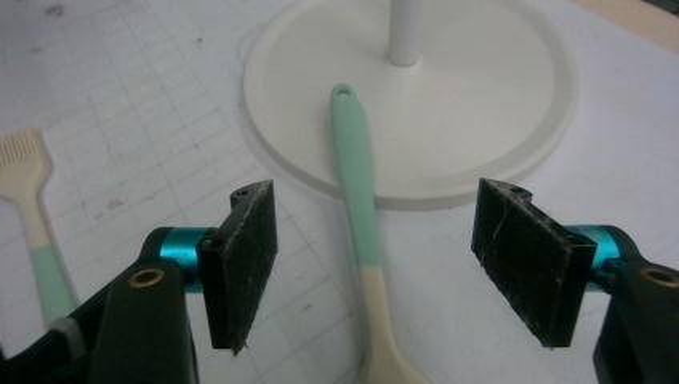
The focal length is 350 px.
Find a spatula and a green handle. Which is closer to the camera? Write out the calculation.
Spatula: pixel (388, 357), depth ≈ 14.1 cm
Green handle: pixel (349, 133), depth ≈ 18.1 cm
Compare the depths: 14.1 < 18.1
Closer: spatula
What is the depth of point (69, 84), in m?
0.256
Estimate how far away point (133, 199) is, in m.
0.198
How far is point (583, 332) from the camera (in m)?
0.145
